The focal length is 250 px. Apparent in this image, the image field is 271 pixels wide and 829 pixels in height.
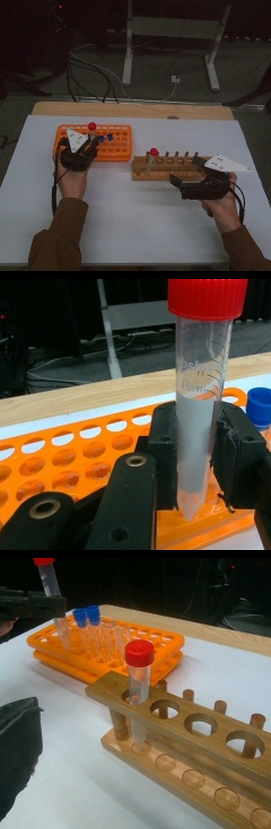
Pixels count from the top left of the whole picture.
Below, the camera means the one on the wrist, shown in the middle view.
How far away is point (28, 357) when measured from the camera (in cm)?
192.1

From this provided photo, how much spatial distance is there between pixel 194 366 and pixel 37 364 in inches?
77.24

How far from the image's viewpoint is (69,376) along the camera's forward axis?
169.1 centimetres

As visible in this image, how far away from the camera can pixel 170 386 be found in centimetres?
38.2

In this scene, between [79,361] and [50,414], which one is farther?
[79,361]

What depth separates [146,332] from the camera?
2.14m

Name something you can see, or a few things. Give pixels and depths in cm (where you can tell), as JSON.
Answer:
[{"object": "red cap", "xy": [208, 297], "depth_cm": 5.2}, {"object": "clear conical tube", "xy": [197, 419]}, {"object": "orange rack", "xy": [46, 465], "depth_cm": 19.1}]

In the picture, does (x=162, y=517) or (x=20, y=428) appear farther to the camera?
(x=20, y=428)

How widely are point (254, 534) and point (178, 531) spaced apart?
0.08 metres

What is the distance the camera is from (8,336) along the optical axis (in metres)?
1.61

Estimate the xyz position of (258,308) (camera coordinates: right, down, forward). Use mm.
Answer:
(1147, -986, 2129)

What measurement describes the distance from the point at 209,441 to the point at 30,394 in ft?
1.20

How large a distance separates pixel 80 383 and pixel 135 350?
535 millimetres

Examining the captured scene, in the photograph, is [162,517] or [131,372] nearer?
[162,517]

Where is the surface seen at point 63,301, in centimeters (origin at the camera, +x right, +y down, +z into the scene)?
(-38.2, -61.7, 140.2)

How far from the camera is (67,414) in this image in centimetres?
32.0

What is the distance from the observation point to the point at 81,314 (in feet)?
6.51

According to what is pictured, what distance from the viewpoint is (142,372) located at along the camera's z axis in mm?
1642
